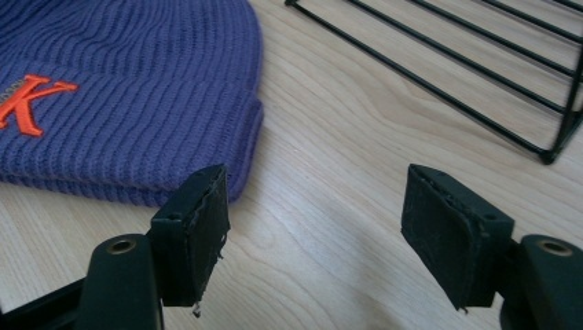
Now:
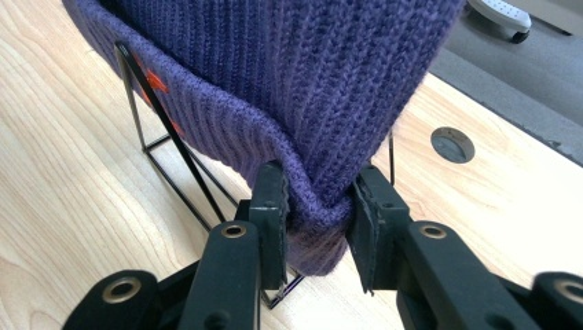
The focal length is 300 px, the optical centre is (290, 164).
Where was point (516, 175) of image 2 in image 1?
out of view
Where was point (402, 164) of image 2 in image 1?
out of view
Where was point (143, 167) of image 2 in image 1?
[292, 20]
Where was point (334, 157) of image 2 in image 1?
moved
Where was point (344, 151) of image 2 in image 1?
moved
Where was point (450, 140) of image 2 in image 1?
out of view
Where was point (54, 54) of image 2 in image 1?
out of view
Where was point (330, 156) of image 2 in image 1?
moved
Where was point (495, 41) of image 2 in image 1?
out of view
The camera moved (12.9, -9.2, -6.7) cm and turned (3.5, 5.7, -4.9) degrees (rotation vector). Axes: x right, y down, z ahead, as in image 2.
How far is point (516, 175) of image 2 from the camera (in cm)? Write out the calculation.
Match in image 1: out of view, so can't triangulate
Depth: about 31.7 cm
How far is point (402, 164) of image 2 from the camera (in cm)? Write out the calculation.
Match in image 1: out of view, so can't triangulate
Depth: about 31.2 cm
